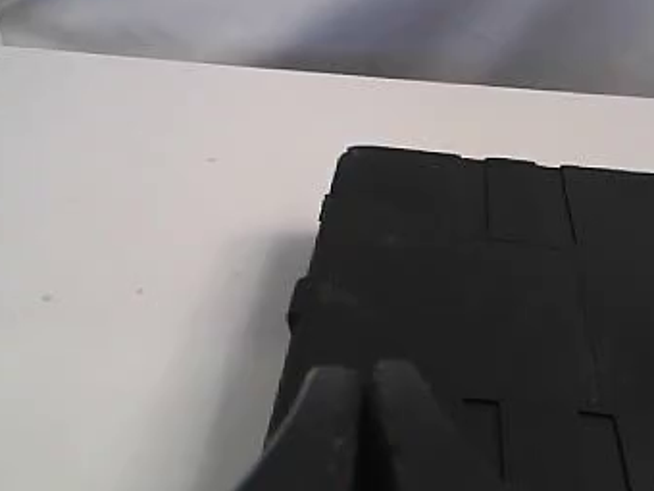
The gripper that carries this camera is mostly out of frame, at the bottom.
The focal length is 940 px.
sideways offset of the case at column 572, row 355 from fingertips ... right 7.4 cm
the case at column 572, row 355 distance to camera ... 32.7 cm
